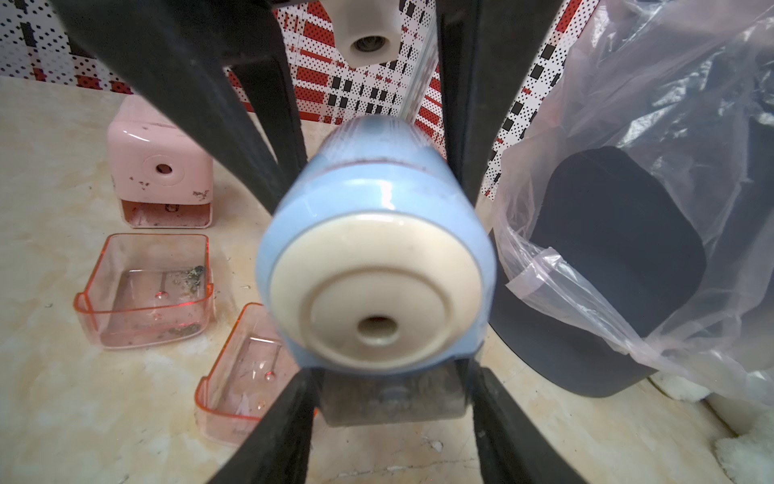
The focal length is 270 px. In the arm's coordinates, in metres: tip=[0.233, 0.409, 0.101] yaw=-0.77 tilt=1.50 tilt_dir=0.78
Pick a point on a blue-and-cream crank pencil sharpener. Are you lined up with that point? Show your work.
Blue-and-cream crank pencil sharpener: pixel (376, 268)
Spot straight below the gripper: below the picture
Error right in the picture ≈ -0.024 m
Error up in the picture ≈ -0.014 m (measured in the arm's xy plane; from this camera angle, the point appears above the landing spot)
Picture right, in the arm's axes = (cos(yaw), sin(yaw)) = (cos(-0.77), sin(-0.77)) = (0.718, -0.696)
Picture up, in the arm's axes = (-sin(yaw), cos(yaw)) = (0.696, 0.718)
Move = error right × picture right + error up × picture up = -0.024 × (0.718, -0.696) + (-0.014) × (0.696, 0.718) = (-0.027, 0.007) m
New position = tip + move = (0.233, 0.409) + (-0.027, 0.007) = (0.206, 0.416) m
Length of the move = √((-0.027)² + 0.007²) = 0.028 m
Lined up (within 0.02 m)? 0.028 ≥ 0.02, so no
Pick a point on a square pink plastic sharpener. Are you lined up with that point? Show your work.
Square pink plastic sharpener: pixel (162, 167)
Spot straight below the gripper: below the picture
Error right in the picture ≈ -0.161 m
Error up in the picture ≈ 0.125 m
Picture right, in the arm's axes = (cos(yaw), sin(yaw)) = (cos(-0.77), sin(-0.77)) = (0.718, -0.696)
Picture up, in the arm's axes = (-sin(yaw), cos(yaw)) = (0.696, 0.718)
Move = error right × picture right + error up × picture up = -0.161 × (0.718, -0.696) + 0.125 × (0.696, 0.718) = (-0.029, 0.202) m
New position = tip + move = (0.233, 0.409) + (-0.029, 0.202) = (0.204, 0.611) m
Length of the move = √((-0.029)² + 0.202²) = 0.204 m
Lined up (within 0.02 m)? 0.204 ≥ 0.02, so no
